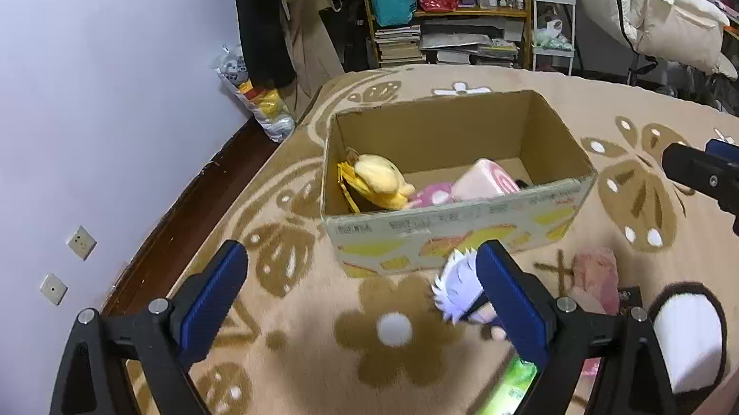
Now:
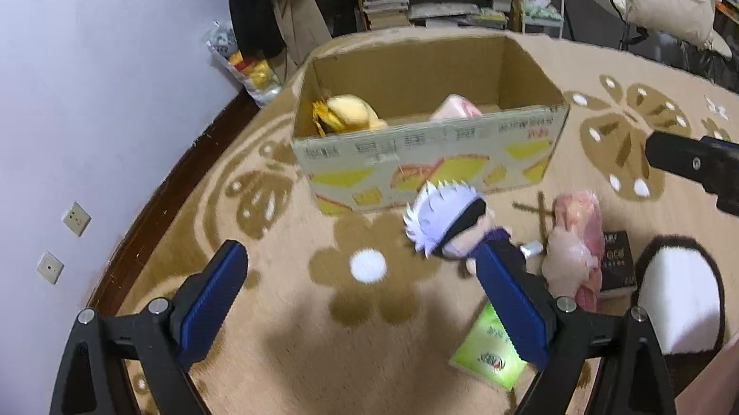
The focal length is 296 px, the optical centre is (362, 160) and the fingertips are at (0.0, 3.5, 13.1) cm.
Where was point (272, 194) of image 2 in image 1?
[293, 250]
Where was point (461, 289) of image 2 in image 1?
[484, 351]
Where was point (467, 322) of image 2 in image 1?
[489, 380]
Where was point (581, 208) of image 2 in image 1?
[599, 268]
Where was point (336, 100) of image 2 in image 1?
[364, 165]
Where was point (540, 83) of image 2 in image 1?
[567, 146]
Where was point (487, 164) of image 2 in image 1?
[513, 231]
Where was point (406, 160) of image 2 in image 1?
[437, 234]
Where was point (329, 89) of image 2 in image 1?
[354, 149]
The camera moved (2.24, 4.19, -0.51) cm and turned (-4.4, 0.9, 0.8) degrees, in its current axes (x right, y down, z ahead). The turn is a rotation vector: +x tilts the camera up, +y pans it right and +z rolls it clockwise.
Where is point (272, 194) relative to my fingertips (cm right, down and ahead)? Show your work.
Same point in image 1: (293, 250)
Lens distortion: too large to triangulate
Estimated depth ≈ 35.0 cm
Right of the camera ≈ -11.0 cm
Down from the camera ≈ 4.2 cm
Offset = (right, down, depth) - fingertips = (-11.0, 4.2, 35.0) - (0.0, 3.5, 13.1) = (-11.0, 0.7, 21.9) cm
Would closing now pinch that exact spot? no
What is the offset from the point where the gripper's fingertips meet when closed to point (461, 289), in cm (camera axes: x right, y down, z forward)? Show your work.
Same point in image 1: (484, 351)
Lens distortion: too large to triangulate
Estimated depth ≈ 22.4 cm
Right of the camera ≈ 8.5 cm
Down from the camera ≈ 10.9 cm
Offset = (right, down, depth) - fingertips = (8.5, 10.9, 22.4) - (0.0, 3.5, 13.1) = (8.5, 7.4, 9.3) cm
Would closing now pinch that exact spot? no
